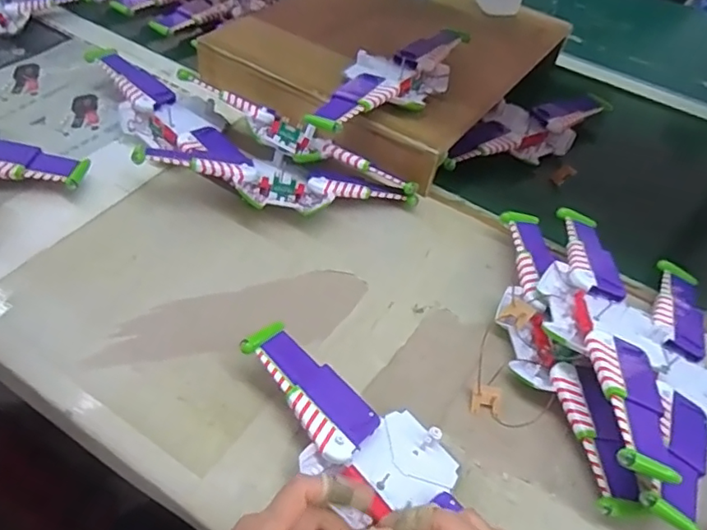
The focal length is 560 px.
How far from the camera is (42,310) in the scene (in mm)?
471

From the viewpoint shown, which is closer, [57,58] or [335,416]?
[335,416]

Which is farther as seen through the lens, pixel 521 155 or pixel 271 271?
pixel 521 155

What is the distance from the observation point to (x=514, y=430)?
1.492 ft

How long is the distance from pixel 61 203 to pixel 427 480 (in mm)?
441

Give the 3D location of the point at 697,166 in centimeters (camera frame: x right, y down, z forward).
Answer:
(53.4, -15.2, 90.2)

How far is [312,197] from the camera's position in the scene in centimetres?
58.6

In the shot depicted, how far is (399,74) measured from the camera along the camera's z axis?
2.133 ft

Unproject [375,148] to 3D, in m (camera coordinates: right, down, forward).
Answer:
(0.023, -0.127, 0.619)

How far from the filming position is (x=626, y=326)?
49.2cm

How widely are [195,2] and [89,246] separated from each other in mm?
489

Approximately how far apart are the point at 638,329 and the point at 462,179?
0.32m

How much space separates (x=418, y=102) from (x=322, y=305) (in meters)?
0.26

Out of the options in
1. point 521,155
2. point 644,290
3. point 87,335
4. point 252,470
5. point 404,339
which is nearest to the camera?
point 252,470

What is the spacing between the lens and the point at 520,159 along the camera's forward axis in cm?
71.1

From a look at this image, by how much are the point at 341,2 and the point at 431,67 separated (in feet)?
0.82

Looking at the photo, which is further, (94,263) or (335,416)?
(94,263)

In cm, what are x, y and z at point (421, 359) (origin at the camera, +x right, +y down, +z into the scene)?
(5.9, 8.4, 49.5)

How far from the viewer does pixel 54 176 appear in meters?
0.55

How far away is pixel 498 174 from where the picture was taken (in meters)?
0.74

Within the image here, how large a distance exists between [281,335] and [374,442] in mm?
111

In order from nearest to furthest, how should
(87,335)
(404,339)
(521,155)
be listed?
1. (87,335)
2. (404,339)
3. (521,155)

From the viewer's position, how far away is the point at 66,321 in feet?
1.52
